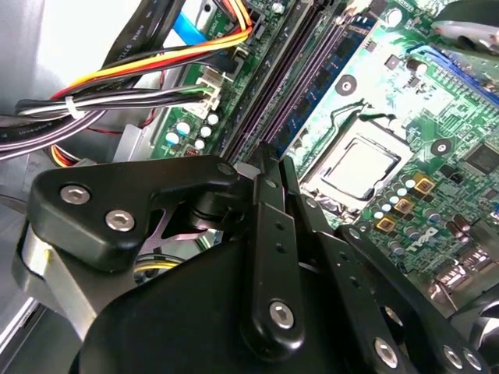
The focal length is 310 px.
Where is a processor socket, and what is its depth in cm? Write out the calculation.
Position in the image: (362, 159)
Edges: (332, 199), (386, 128)
Span in pixels = sqrt((386 - 332)^2 + (199 - 128)^2) = 89 px
Physical span ≈ 5.5 cm
Depth = focal length * physical span / span in pixels = 310 * 5.5 / 89 = 19.2 cm
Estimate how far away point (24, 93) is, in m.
0.19
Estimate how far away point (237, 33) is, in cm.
13.0
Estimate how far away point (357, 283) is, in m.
0.08
